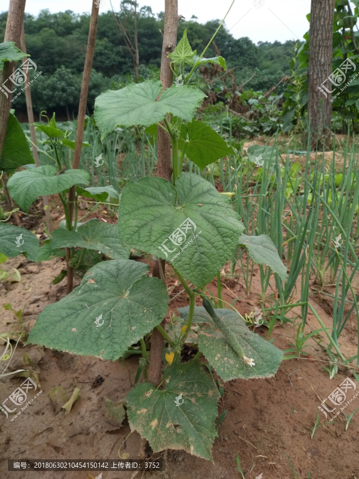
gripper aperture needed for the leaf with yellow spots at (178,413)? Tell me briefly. Looks like 120 mm.
